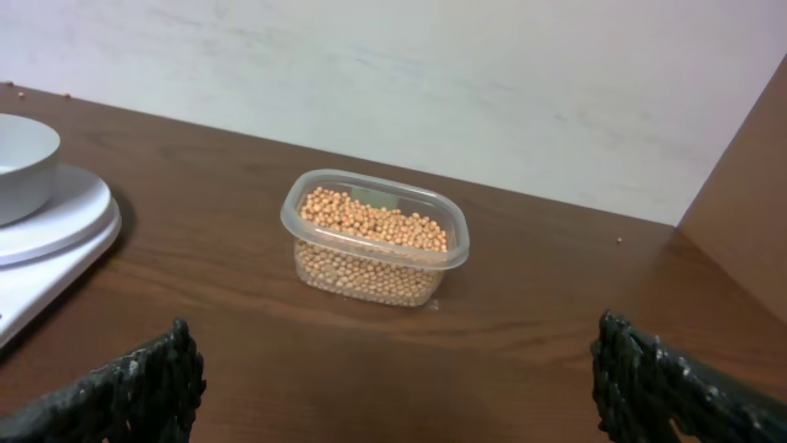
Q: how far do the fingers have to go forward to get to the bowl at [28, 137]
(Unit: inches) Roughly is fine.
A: The approach-axis offset between the TCP and the bowl at [28, 137] is 9in.
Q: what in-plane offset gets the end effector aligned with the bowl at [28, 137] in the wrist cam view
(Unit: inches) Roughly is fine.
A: Lining up the fingers on the bowl at [28, 137] means moving them 11in left and 0in up.
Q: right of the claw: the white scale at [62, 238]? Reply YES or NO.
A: NO.
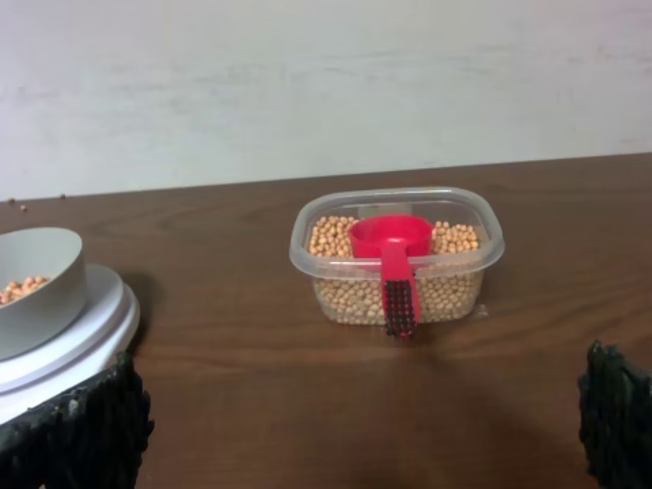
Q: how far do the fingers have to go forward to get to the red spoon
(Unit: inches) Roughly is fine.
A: The approach-axis offset between the TCP and the red spoon is 10in.
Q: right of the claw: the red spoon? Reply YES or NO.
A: YES.
